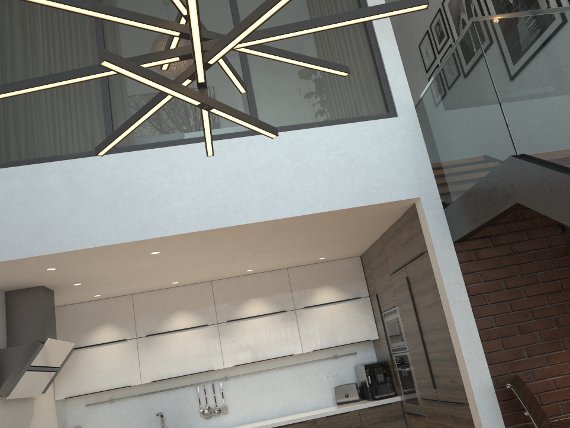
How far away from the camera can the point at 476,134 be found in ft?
11.5

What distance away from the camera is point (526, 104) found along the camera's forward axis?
292 centimetres

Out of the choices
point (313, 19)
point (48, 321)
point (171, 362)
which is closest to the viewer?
point (313, 19)

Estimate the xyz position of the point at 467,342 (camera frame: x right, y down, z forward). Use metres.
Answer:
(1.31, 0.92, 3.78)

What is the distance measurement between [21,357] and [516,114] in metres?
4.05

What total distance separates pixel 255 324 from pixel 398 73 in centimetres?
301

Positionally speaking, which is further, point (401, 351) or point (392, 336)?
point (392, 336)

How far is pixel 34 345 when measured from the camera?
4135 millimetres

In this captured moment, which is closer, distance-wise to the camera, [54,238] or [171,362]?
[54,238]

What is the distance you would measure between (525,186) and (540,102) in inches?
18.4

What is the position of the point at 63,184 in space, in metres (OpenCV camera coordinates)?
(-1.63, -0.22, 3.86)

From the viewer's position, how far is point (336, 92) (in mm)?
4345

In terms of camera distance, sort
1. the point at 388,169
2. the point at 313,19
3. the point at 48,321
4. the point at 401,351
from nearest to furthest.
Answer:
the point at 313,19
the point at 388,169
the point at 48,321
the point at 401,351

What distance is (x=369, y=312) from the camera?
5878 millimetres

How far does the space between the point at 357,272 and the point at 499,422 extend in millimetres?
2577

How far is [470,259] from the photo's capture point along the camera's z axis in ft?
13.0

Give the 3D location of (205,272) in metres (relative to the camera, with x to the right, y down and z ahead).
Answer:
(-0.80, 0.59, 5.33)

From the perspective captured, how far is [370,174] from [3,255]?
2.74 meters

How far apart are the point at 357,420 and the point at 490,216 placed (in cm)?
285

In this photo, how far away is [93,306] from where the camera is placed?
5.64 m

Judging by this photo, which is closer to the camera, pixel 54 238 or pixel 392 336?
pixel 54 238

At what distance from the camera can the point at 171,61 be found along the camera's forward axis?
1349mm

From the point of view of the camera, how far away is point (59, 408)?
17.9ft
